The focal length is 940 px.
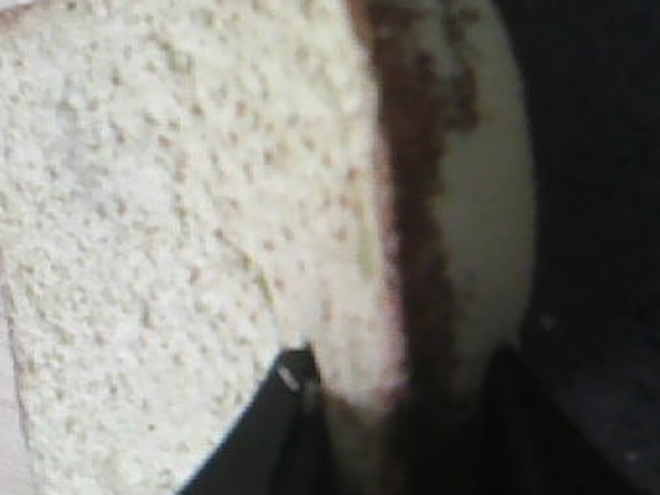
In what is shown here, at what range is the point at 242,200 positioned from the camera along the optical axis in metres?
0.12

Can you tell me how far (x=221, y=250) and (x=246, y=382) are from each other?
0.064 ft

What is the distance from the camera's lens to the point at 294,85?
0.335 feet

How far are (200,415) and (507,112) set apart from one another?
3.01 inches

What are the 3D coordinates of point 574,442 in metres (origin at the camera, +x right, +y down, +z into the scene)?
(0.023, 0.018, 0.089)

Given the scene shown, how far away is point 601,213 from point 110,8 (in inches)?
3.09

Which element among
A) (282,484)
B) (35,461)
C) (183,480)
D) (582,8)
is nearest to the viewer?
(282,484)

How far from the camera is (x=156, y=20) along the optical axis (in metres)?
0.13

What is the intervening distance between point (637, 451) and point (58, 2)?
0.11 meters

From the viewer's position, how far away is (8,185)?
0.19 meters

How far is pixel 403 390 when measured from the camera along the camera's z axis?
9.3 centimetres

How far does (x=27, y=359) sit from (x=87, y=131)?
60mm

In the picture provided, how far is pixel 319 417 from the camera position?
99 millimetres

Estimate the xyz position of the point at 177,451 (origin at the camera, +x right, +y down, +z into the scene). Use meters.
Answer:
(-0.024, 0.033, 0.159)

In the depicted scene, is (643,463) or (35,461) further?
(35,461)

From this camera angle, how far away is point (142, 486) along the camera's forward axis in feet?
0.56

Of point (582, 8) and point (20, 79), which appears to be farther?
point (20, 79)

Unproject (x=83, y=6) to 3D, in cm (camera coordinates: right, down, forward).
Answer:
(-3.9, -3.8, 14.9)

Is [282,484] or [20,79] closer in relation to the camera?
[282,484]

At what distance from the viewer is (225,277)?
13.6cm

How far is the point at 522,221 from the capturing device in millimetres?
99

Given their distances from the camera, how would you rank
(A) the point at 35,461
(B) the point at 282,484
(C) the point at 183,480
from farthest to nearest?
1. (A) the point at 35,461
2. (C) the point at 183,480
3. (B) the point at 282,484

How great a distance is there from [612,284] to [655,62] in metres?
0.03
